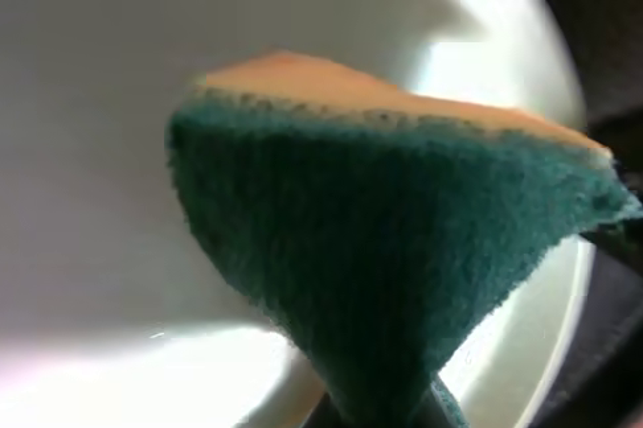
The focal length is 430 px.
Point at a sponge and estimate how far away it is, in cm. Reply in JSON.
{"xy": [390, 238], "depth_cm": 6.3}
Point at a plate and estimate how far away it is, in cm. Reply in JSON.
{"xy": [58, 198], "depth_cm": 7.9}
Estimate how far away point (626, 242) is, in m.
0.099
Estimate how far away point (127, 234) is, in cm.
8.5
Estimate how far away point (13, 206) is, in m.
0.076
